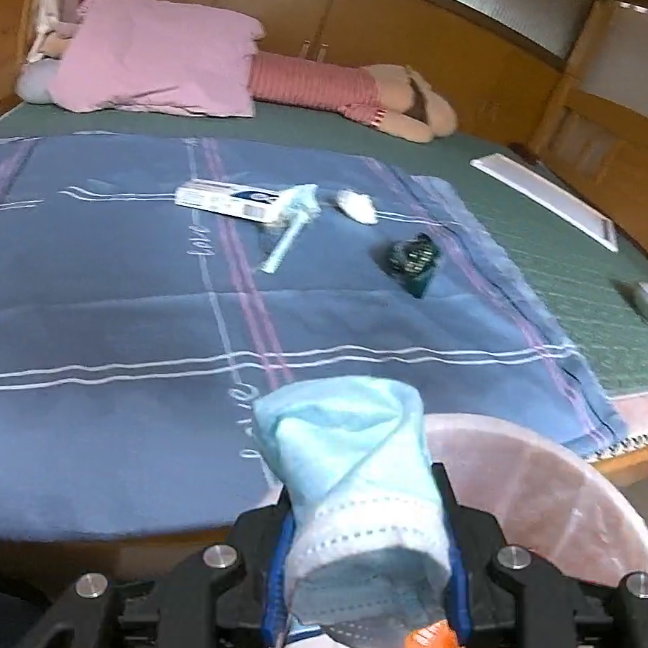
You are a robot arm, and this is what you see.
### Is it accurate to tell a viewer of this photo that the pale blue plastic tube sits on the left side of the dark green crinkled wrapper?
Yes.

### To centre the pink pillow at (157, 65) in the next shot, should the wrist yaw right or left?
Left.

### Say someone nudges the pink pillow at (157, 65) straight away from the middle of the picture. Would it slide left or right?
Left.

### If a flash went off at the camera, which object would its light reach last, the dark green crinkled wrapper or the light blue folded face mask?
The dark green crinkled wrapper.

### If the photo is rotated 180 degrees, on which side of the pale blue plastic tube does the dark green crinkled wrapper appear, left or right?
Left.

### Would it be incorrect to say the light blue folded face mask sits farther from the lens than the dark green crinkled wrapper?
Yes.

